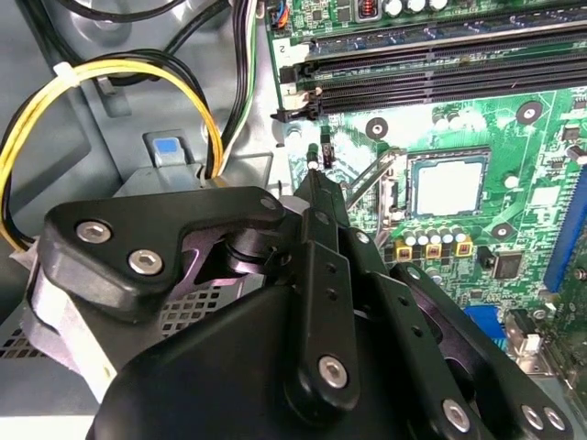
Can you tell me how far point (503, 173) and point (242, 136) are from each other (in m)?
0.147

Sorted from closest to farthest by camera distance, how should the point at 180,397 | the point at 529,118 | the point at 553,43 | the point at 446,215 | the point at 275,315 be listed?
the point at 180,397, the point at 275,315, the point at 553,43, the point at 529,118, the point at 446,215

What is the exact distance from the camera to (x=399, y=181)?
0.666 ft

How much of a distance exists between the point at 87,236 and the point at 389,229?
0.595 ft

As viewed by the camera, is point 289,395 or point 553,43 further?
point 553,43

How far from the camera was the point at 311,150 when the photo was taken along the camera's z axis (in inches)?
7.85

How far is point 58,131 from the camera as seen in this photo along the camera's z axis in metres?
0.181

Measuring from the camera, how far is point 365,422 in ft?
0.219

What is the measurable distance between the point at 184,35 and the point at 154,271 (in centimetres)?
14.7

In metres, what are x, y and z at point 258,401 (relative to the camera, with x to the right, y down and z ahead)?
(-0.006, 0.031, 0.061)

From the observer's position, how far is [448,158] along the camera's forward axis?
0.194 meters

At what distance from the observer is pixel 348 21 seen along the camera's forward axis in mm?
162

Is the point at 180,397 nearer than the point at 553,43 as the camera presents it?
Yes

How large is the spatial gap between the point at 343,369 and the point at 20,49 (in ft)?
0.626

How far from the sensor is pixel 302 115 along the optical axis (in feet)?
0.579

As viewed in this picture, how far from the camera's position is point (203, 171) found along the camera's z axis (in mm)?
203

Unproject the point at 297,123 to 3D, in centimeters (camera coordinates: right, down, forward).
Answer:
(0.3, -4.9, 19.1)

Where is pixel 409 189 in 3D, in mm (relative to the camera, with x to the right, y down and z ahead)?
(66, -16, 204)

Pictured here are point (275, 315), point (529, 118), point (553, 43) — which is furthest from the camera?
point (529, 118)

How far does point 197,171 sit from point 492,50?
0.160 meters

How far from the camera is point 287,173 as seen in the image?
21.7 cm

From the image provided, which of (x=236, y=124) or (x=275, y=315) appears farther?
(x=236, y=124)

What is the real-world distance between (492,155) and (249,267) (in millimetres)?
154
